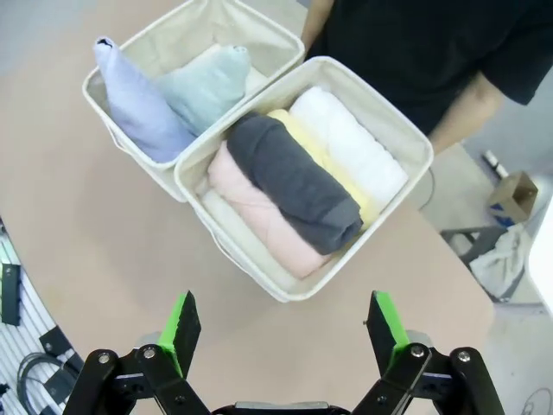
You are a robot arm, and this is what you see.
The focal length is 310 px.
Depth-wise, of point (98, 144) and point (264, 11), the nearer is point (98, 144).
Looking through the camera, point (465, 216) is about 1.5 m away.
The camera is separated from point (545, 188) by 1.4 m.
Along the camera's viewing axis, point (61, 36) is 0.6 m out.
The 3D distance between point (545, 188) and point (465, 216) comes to 0.7 m.
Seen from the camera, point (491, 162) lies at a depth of 1.6 m.
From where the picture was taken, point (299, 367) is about 0.4 m away.
